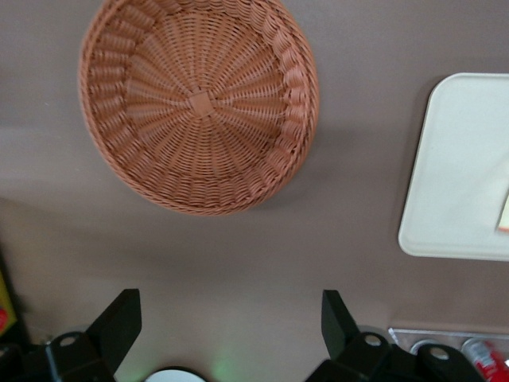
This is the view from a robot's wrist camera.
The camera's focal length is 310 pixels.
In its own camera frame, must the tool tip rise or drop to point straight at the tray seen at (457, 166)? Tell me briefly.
Up, toward the tray seen at (457, 166).
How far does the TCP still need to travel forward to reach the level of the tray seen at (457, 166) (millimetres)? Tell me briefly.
Close to 280 mm.
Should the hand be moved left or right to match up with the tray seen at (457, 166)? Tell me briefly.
Should be right.
